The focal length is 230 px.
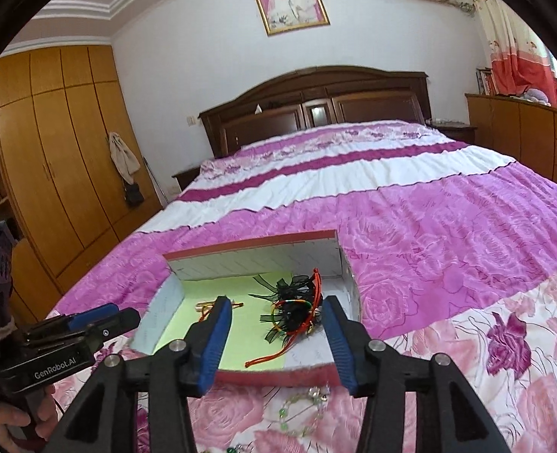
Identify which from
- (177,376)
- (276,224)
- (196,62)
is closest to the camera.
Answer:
(177,376)

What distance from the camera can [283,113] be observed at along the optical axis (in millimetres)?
1761

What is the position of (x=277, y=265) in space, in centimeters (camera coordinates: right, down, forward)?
(-0.2, 5.3, 31.9)

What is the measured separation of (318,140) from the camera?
1.324m

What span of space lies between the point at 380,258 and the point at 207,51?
2.252 metres

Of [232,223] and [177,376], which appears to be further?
[232,223]

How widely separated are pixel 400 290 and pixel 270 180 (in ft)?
2.060

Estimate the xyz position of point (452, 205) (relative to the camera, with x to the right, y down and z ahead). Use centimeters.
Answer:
(35.5, -5.0, 37.9)

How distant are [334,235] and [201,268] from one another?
206mm

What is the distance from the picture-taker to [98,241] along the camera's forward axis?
1.598 m

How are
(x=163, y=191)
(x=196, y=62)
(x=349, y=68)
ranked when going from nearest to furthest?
(x=349, y=68) → (x=196, y=62) → (x=163, y=191)

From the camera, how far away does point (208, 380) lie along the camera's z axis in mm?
64

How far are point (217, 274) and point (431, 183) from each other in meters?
0.550

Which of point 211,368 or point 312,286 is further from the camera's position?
point 312,286

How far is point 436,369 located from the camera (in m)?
0.053

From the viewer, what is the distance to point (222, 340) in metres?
0.089

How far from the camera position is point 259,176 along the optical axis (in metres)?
0.980

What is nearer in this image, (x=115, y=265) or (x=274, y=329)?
(x=274, y=329)

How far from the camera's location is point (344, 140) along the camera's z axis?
118.1 cm

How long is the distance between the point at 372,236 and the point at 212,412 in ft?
1.119

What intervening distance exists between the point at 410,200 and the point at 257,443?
50.2 centimetres

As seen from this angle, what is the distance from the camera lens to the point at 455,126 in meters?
1.360

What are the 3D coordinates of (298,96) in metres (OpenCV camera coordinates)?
(0.166, -1.086, 1.731)
